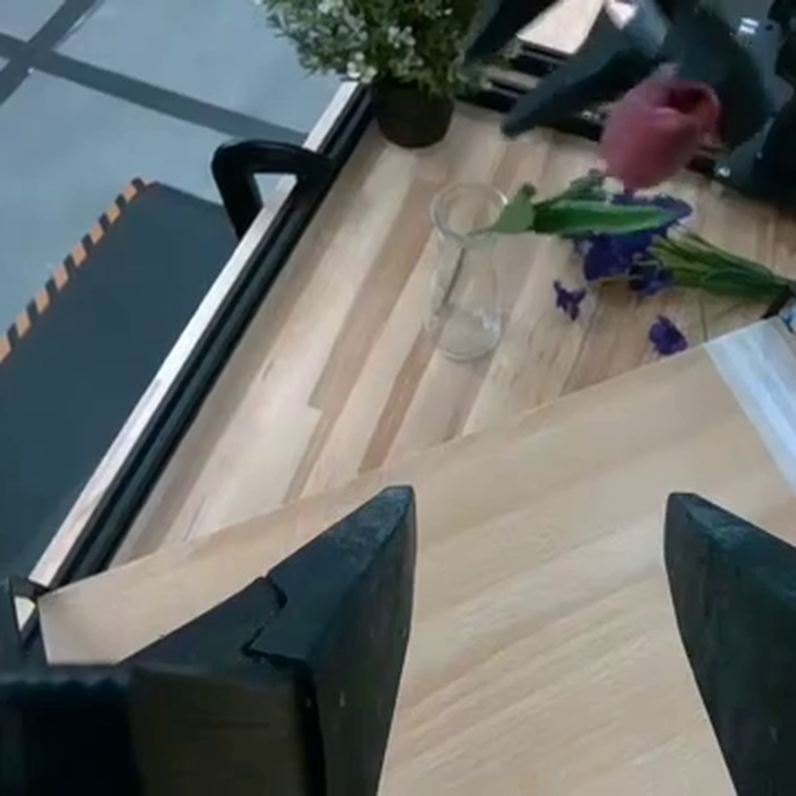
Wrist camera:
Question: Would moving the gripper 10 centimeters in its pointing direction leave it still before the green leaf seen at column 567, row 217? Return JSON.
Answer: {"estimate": true}

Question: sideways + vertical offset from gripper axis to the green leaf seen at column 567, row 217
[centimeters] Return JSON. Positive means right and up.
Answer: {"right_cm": 2.9, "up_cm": 2.1}

